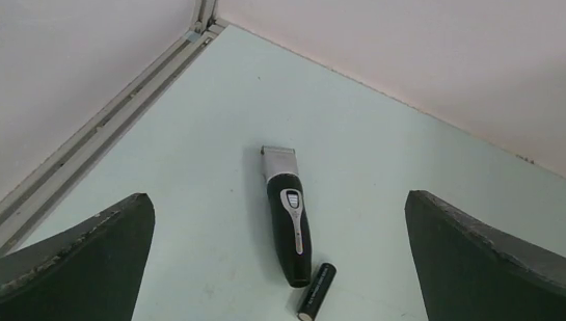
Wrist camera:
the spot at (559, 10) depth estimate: 62.9cm
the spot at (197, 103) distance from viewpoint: 60.0cm
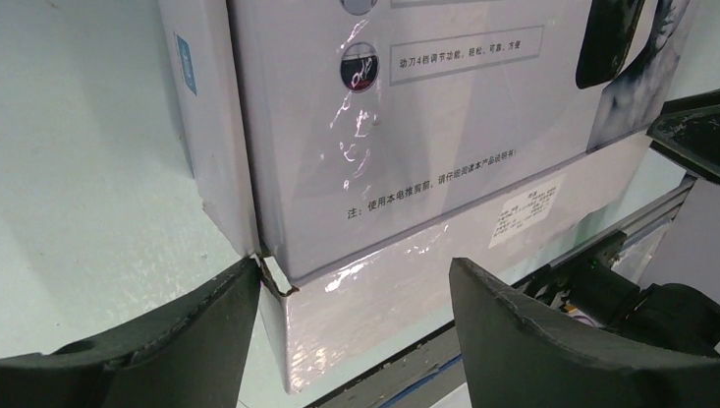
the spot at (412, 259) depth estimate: 15.8cm
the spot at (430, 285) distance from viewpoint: 18.0cm
